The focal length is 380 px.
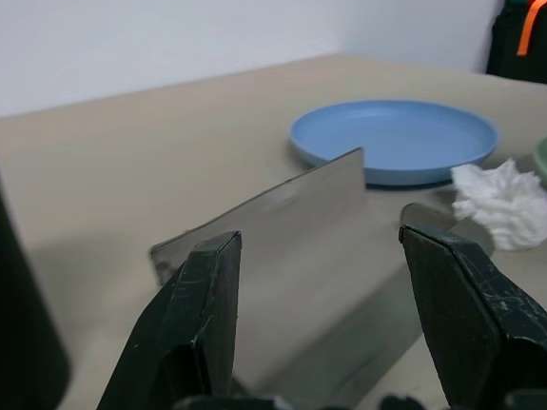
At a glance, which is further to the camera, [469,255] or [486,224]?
[486,224]

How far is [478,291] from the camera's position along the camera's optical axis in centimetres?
6.8

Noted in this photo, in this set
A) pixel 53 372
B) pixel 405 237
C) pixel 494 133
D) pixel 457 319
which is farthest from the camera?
pixel 494 133

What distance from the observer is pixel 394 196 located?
0.289 m

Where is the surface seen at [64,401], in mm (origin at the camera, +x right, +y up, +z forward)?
(-89, -84, 163)

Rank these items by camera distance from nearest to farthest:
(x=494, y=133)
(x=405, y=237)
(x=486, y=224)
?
(x=405, y=237) < (x=486, y=224) < (x=494, y=133)

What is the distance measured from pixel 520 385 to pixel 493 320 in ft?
0.037

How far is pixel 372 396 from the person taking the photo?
15.3 centimetres

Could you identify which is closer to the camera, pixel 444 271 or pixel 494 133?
pixel 444 271

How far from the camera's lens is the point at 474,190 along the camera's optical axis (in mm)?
247

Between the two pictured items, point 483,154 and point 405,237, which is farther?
point 483,154

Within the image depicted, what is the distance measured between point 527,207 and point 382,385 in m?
0.148

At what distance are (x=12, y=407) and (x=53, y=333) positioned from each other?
29 mm

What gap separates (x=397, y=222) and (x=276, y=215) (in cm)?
9.2

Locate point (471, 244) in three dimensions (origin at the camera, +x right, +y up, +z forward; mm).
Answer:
(43, -8, 80)

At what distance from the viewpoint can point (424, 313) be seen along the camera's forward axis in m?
0.090

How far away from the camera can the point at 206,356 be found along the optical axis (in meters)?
0.064

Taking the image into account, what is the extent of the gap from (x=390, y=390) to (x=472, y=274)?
106mm

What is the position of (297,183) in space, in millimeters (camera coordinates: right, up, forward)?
(14, 13, 226)

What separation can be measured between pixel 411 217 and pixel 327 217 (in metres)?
0.053

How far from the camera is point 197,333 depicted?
6.3 cm

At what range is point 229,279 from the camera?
0.284 ft

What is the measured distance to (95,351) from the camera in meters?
0.184
